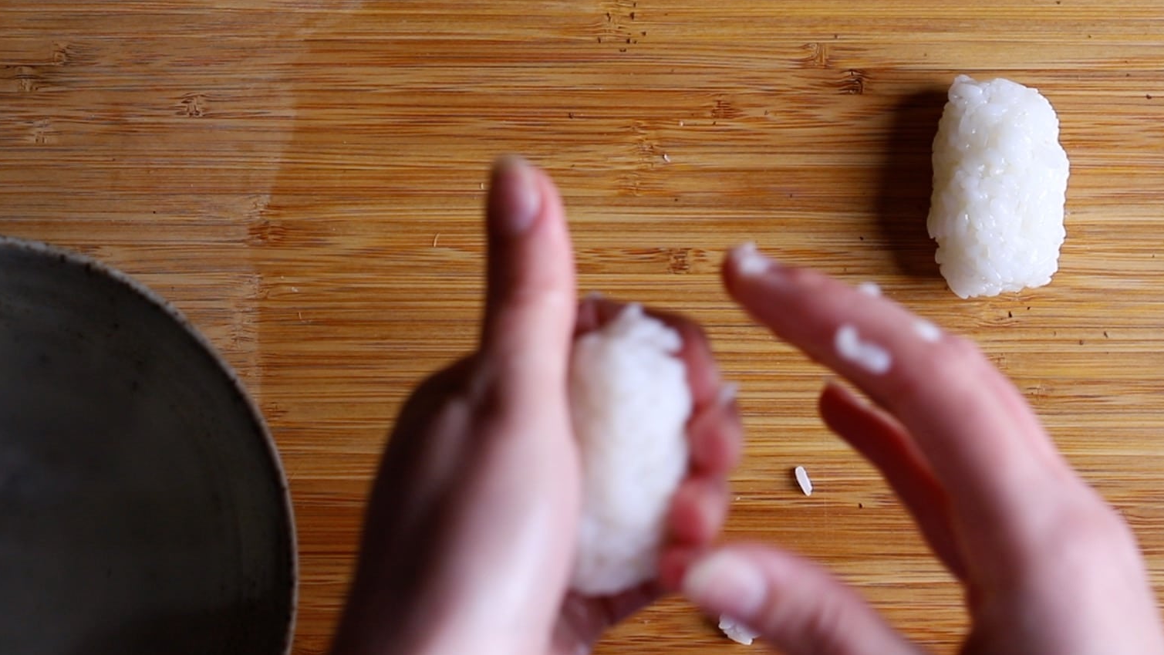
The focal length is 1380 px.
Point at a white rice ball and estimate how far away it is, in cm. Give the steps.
Pixel: (628, 445)
Opposite edges: (616, 591), (637, 306)
Apparent size = sqrt((637 - 616)^2 + (591 - 306)^2) = 286 px
Real size: about 5.7 cm
Depth = focal length * real size / apparent size = 1380 * 5.7 / 286 = 27.5 cm
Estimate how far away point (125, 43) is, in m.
0.358
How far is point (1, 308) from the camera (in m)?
0.314
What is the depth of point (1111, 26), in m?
0.368
